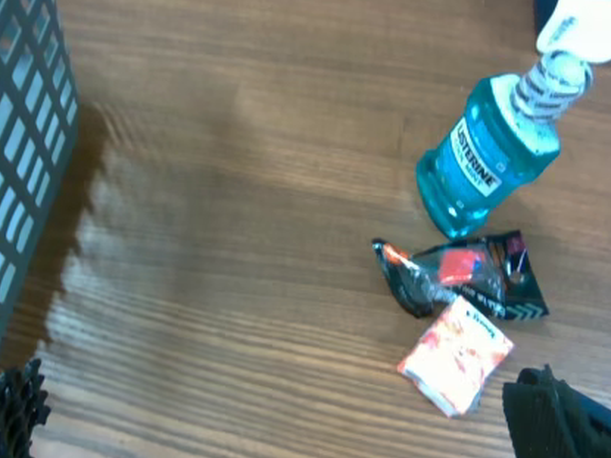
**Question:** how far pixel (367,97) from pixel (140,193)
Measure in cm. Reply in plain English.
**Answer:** The straight-line distance between pixel (367,97) and pixel (140,193) is 23.7 cm.

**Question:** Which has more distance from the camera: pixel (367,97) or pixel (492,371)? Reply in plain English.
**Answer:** Between pixel (492,371) and pixel (367,97), the greater distance from the camera belongs to pixel (367,97).

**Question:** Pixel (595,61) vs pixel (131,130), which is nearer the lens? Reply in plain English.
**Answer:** Weighing pixel (595,61) against pixel (131,130) for camera distance, the nearer is pixel (131,130).

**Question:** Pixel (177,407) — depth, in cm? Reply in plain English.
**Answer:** From the viewpoint of this photo, pixel (177,407) is 34.3 cm away.

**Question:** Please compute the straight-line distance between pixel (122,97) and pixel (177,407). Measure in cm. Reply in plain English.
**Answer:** The distance separating pixel (122,97) and pixel (177,407) is roughly 28.2 cm.

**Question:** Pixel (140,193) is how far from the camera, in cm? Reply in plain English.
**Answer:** Seen from the camera, pixel (140,193) lies at a depth of 40.2 cm.

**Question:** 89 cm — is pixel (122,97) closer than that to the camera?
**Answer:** Yes.

